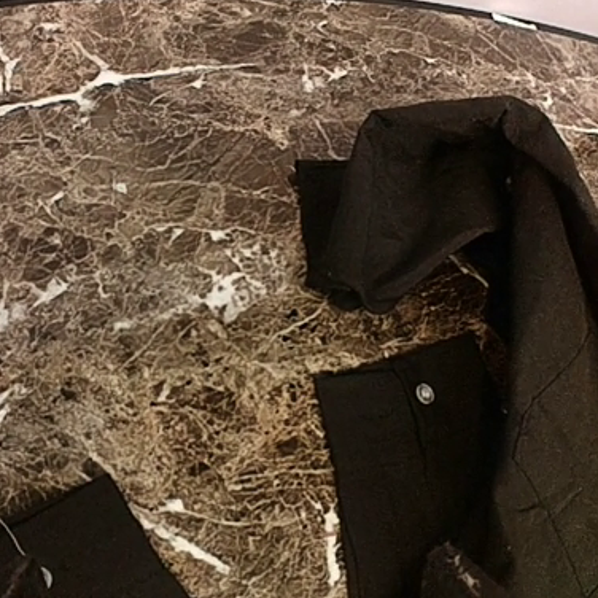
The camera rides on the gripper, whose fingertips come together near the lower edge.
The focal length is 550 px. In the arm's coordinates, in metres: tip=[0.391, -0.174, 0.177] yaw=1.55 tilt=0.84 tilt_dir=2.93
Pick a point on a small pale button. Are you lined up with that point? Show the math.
Small pale button: at (423, 392)
Spot straight below the gripper: (165, 541)
Gap right in the image ≈ 0.140 m
Gap up in the image ≈ 0.075 m
Image right, in the arm's axes = (cos(yaw), sin(yaw)) = (cos(1.55), sin(1.55)) = (0.021, 1.000)
Image up, in the arm's axes = (-sin(yaw), cos(yaw)) = (-1.000, 0.021)
Move = gap right × image right + gap up × image up = 0.140 × (0.021, 1.000) + 0.075 × (-1.000, 0.021) = (-0.072, 0.142) m
New position = tip + move = (0.391, -0.174) + (-0.072, 0.142) = (0.319, -0.032) m
Length of the move = √((-0.072)² + 0.142²) = 0.159 m
Lined up (within 0.02 m)? 0.159 ≥ 0.02, so no
